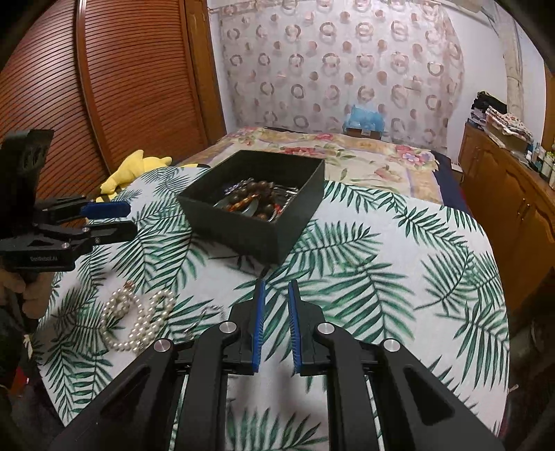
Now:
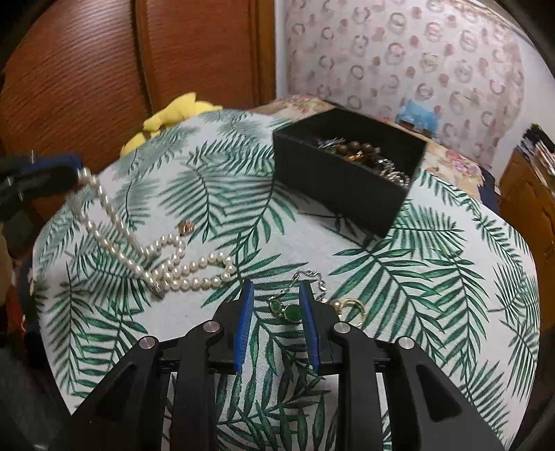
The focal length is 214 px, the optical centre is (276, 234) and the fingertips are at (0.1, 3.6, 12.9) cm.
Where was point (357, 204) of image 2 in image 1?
[247, 242]
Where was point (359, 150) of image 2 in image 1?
[256, 189]
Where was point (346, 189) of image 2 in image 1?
[235, 233]
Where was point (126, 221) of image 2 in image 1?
[90, 285]
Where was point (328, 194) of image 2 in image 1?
[228, 238]
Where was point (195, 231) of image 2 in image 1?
[136, 286]
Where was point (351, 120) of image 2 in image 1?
[253, 159]
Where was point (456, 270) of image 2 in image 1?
[365, 278]
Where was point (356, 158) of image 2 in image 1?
[250, 198]
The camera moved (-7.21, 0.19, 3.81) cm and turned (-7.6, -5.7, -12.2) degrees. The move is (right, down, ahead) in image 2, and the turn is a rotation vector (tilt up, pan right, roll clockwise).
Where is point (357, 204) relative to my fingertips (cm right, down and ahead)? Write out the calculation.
In image 1: (247, 242)
Lens distortion: small
With the camera's turn undone = (247, 242) rotated by (7.6, 5.7, 12.2) degrees = (270, 210)
Parallax in x = 270 - 357 = -87 px
Pixels from centre = 270 - 276 = -6 px
Depth = (focal length * move right - pixels from centre * move ahead) / parallax = (214 * (-7.21) - (-6) * 3.81) / (-87) = (-1542.94 - (-22.86)) / (-87) = -1520.08 / (-87) = 17.5 cm
Right of the camera ≈ 7.0 cm
Down from the camera ≈ -2.6 cm
From the fingertips = (right, down, depth) - fingertips = (7.0, -2.6, 17.5) - (0.1, 3.6, 12.9) = (6.9, -6.2, 4.6) cm
Would the fingertips close on that exact spot? no
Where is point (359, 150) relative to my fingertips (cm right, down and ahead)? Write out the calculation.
In image 1: (256, 189)
Lens distortion: too large to triangulate
Depth by eye ≈ 20.0 cm
Right of the camera ≈ 8.8 cm
Down from the camera ≈ -8.8 cm
From the fingertips = (right, down, depth) - fingertips = (8.8, -8.8, 20.0) - (0.1, 3.6, 12.9) = (8.7, -12.4, 7.1) cm
Would the fingertips close on that exact spot? no
